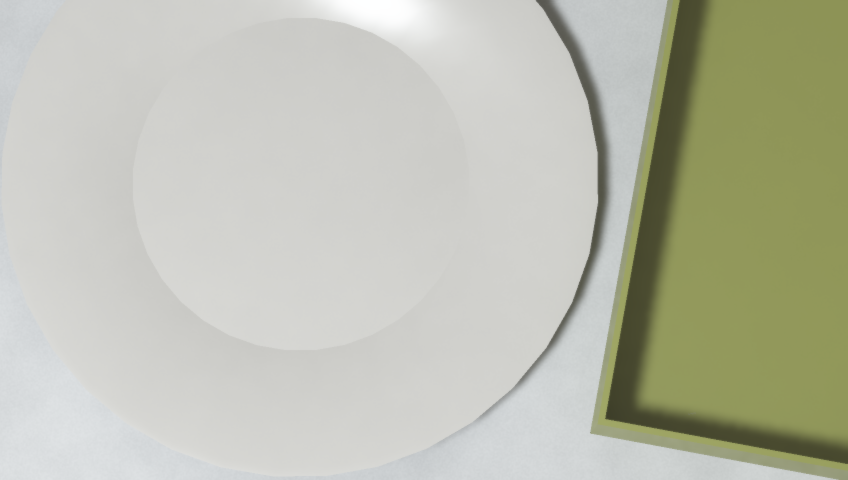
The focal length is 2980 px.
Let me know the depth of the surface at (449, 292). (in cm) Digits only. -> 100.2
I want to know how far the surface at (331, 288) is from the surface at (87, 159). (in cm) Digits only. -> 9.3
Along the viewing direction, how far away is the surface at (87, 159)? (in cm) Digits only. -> 100.4
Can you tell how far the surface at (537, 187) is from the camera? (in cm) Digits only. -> 100.2
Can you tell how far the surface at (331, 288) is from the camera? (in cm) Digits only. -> 100.5
